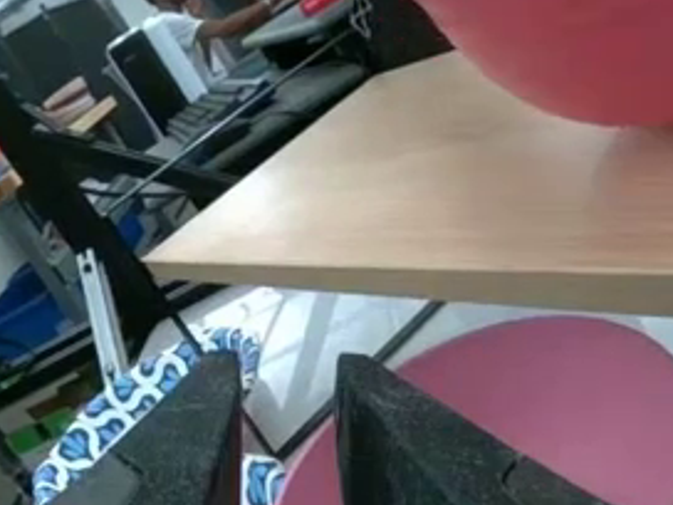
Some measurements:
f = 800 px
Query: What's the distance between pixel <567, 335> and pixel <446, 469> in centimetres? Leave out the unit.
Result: 25.4
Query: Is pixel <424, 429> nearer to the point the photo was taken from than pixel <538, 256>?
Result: Yes
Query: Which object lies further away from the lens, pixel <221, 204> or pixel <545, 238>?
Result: pixel <221, 204>
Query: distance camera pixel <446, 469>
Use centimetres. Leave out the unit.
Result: 7.6
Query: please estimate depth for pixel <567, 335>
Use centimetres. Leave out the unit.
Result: 31.9
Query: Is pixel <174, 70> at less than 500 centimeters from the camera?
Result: Yes
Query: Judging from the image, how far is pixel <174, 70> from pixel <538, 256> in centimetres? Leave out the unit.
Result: 226.4
